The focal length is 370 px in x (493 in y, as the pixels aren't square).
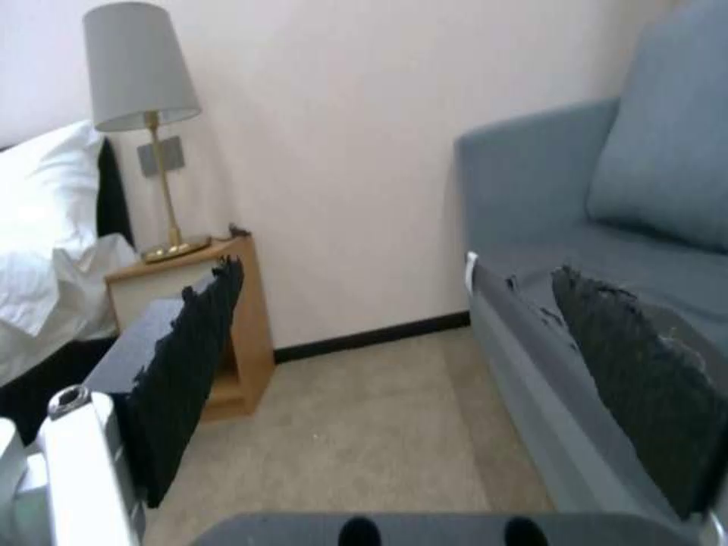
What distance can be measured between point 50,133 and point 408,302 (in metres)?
1.439

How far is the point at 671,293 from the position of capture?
61.4 cm

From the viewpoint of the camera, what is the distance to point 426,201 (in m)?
1.444

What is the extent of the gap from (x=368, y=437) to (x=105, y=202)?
1.225 metres

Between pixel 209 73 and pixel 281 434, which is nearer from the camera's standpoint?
pixel 281 434

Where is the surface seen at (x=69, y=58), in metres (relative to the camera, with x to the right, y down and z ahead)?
(-1.132, -0.624, 1.399)

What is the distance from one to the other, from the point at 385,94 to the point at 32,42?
1.349 meters

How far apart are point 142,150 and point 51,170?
0.295m

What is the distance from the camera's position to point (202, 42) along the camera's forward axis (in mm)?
1393

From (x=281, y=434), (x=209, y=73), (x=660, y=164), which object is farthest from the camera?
(x=209, y=73)

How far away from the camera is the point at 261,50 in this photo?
1.388 meters

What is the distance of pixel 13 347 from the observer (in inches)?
35.26

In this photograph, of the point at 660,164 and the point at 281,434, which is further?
the point at 281,434

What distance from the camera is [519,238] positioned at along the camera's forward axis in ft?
4.050

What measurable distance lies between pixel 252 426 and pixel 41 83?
130.4 centimetres

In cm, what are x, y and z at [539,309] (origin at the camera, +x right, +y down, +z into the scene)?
(32.3, 4.9, 67.8)

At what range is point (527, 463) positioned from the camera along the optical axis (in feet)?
2.780

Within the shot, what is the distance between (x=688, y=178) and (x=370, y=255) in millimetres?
980

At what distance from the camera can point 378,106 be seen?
1.398 m

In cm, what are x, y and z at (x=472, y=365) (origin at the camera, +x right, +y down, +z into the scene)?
(36.6, 23.2, 125.6)

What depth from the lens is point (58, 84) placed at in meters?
1.417

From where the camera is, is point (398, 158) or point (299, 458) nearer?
point (299, 458)

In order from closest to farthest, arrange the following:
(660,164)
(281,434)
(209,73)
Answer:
1. (660,164)
2. (281,434)
3. (209,73)
